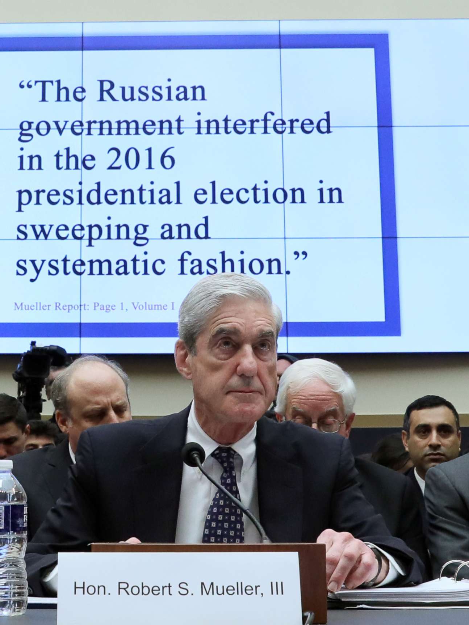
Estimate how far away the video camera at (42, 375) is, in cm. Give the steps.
Opposite edges: (65, 350), (28, 419)
Real span across the line of sight: about 36.5 cm
Apparent span = sqrt((65 - 28)^2 + (419 - 350)^2) = 78 px
Focal length: about 930 px
Distance from the camera = focal length * real span / apparent span = 930 * 36.5 / 78 = 435.2 cm
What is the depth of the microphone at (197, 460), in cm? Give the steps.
Opposite edges: (181, 451), (270, 541)
Real span across the line of sight: about 22.2 cm
Apparent span = sqrt((270 - 181)^2 + (541 - 451)^2) = 127 px
Distance from the camera = focal length * real span / apparent span = 930 * 22.2 / 127 = 162.6 cm
